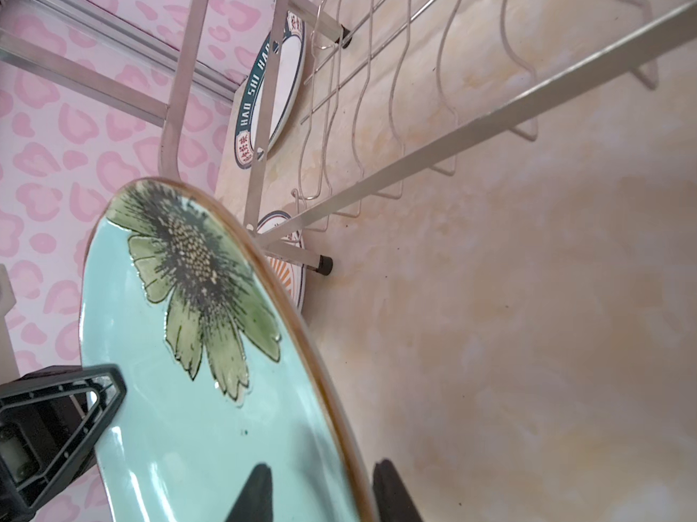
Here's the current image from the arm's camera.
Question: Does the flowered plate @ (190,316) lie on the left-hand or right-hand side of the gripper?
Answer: left

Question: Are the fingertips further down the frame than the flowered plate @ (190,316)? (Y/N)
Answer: Y

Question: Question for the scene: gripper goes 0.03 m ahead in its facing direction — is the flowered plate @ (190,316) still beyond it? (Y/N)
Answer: Y

